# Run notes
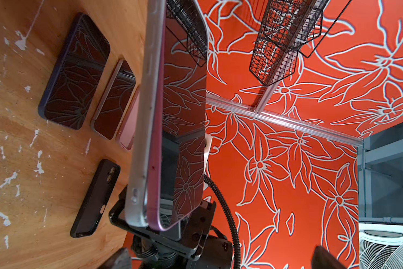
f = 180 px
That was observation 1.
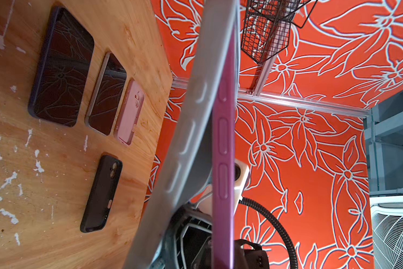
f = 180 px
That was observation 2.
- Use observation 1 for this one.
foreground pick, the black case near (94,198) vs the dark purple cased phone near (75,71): The dark purple cased phone
